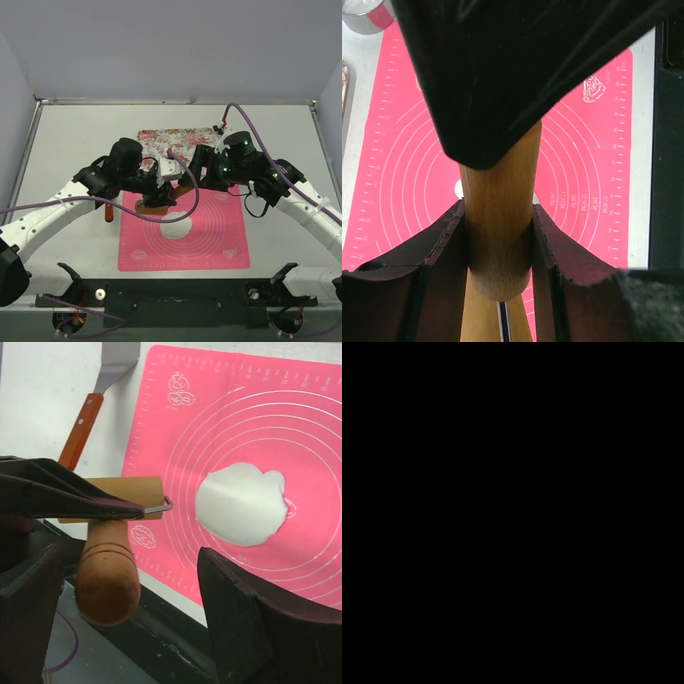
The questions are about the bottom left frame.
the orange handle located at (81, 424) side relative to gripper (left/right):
Left.
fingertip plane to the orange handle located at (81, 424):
0.26 metres.
